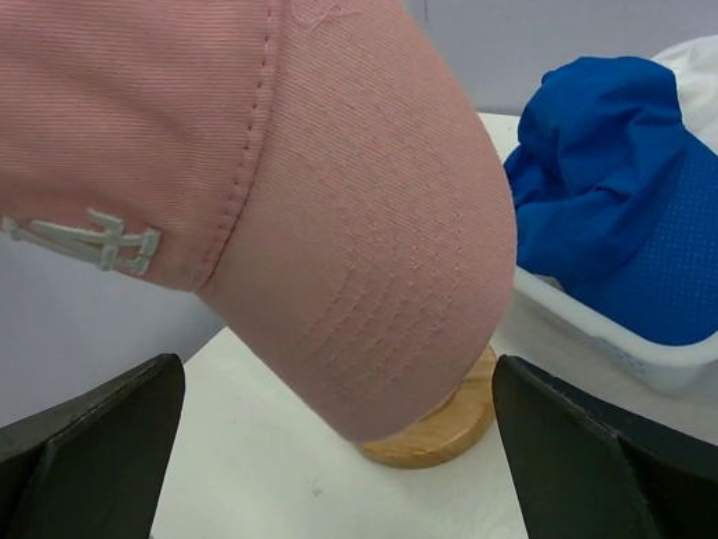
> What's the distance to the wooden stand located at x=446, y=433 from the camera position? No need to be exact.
Roughly 45 centimetres from the viewpoint.
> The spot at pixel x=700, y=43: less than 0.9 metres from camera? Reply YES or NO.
YES
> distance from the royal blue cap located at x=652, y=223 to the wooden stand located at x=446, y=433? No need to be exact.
Close to 22 centimetres.
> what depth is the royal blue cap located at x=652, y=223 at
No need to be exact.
I'd say 39 centimetres.
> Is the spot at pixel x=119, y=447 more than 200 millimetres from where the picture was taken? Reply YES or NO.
NO
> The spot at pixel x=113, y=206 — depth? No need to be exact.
It's roughly 12 centimetres from the lens.
